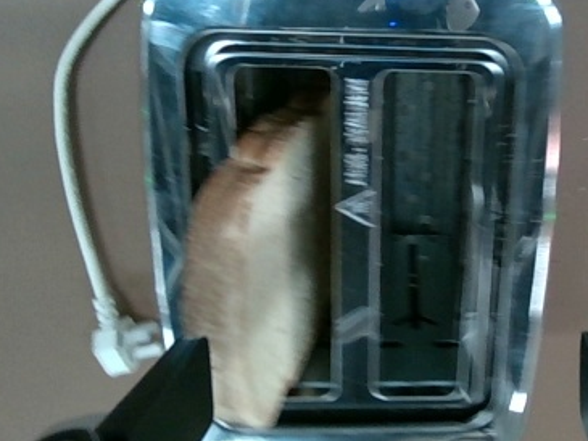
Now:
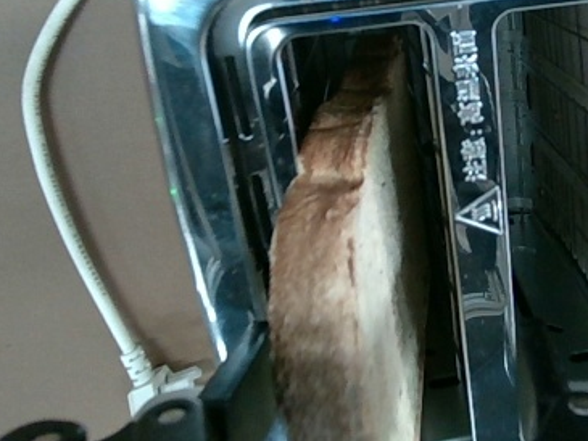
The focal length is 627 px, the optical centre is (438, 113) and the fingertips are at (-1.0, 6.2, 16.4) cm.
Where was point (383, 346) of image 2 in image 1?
[268, 287]
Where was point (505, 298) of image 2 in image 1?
[371, 277]
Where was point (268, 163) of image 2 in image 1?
[214, 149]
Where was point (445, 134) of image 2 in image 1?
[341, 149]
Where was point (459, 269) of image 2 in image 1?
[337, 248]
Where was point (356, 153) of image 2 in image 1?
[271, 150]
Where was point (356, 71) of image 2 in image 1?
[302, 96]
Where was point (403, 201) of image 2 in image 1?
[318, 198]
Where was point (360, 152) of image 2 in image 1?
[274, 149]
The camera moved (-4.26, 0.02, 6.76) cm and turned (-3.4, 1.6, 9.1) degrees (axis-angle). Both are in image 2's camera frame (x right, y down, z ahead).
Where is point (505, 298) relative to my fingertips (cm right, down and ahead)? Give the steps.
In image 1: (371, 277)
Lens distortion: small
With the camera's turn undone = (371, 277) rotated by (3.4, -1.6, -9.1) degrees = (378, 248)
Shift in x = 378 − 505 = -127 px
Pixels from centre = 378 − 438 = -60 px
Depth = (focal length × move right − pixels from centre × move ahead) / shift = (627 × (-4.26) − (-60) × 6.76) / (-127) = (-2671.02 − (-405.6)) / (-127) = -2265.42 / (-127) = 17.8 cm
Right of the camera = (x − centre x) × depth / focal length = (505 − 438) × 17.8 / 627 = 1.9 cm
Down from the camera = (y − centre y) × depth / focal length = (298 − 113) × 17.8 / 627 = 5.3 cm
Offset = (right, down, depth) − fingertips = (1.9, 5.3, 17.8) − (-1.0, 6.2, 16.4) = (2.9, -0.9, 1.4) cm
Between the fingers? maybe
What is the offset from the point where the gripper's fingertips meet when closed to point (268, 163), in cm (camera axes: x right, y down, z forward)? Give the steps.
In image 1: (214, 149)
Lens distortion: small
With the camera's turn undone = (214, 149) rotated by (3.4, -1.6, -9.1) degrees = (201, 149)
Shift in x = 201 − 268 = -67 px
Pixels from centre = 201 − 438 = -237 px
Depth = (focal length × move right − pixels from centre × move ahead) / shift = (627 × (-4.26) − (-237) × 6.76) / (-67) = (-2671.02 − (-1602.12)) / (-67) = -1068.9 / (-67) = 16.0 cm
Right of the camera = (x − centre x) × depth / focal length = (268 − 438) × 16.0 / 627 = -4.3 cm
Down from the camera = (y − centre y) × depth / focal length = (163 − 113) × 16.0 / 627 = 1.3 cm
Offset = (right, down, depth) − fingertips = (-4.3, 1.3, 16.0) − (-1.0, 6.2, 16.4) = (-3.3, -4.9, -0.4) cm
Between the fingers? no
